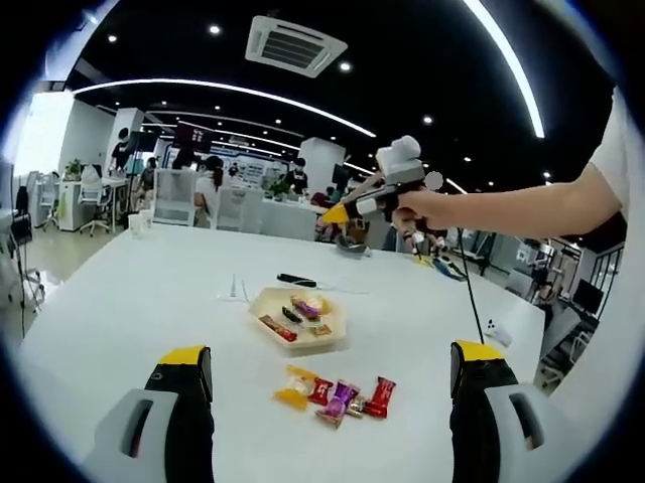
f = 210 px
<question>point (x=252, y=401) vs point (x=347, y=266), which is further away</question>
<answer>point (x=347, y=266)</answer>
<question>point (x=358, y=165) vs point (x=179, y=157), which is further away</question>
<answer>point (x=358, y=165)</answer>
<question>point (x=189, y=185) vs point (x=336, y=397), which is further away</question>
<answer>point (x=189, y=185)</answer>
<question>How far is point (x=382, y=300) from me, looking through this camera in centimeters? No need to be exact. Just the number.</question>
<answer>67</answer>
